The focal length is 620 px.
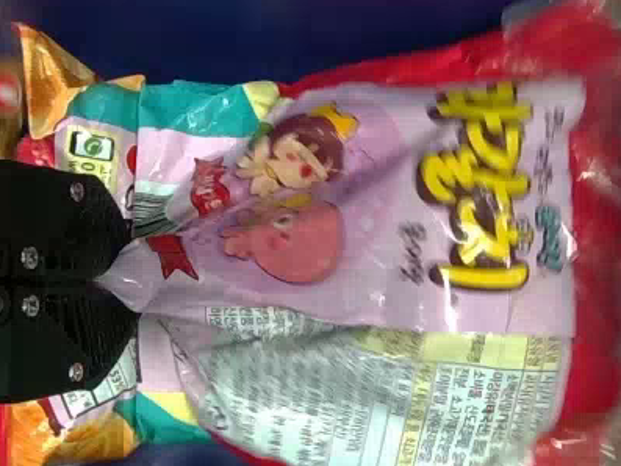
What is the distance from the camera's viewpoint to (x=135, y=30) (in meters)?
0.225

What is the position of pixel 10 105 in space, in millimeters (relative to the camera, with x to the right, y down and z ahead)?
(-119, -51, 255)

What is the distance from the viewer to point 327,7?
20.7cm

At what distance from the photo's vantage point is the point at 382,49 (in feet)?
0.740

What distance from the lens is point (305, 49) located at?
22.9cm

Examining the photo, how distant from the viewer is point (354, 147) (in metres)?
0.174

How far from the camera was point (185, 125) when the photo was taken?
198mm

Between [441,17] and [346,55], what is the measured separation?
38mm

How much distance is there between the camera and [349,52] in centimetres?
22.9

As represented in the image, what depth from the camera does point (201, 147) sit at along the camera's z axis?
0.196 m

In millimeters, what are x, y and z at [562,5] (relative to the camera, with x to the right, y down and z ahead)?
(77, -70, 189)

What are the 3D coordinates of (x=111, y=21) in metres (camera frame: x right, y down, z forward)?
(-0.068, -0.073, 0.222)

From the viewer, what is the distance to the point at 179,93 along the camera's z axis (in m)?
0.203
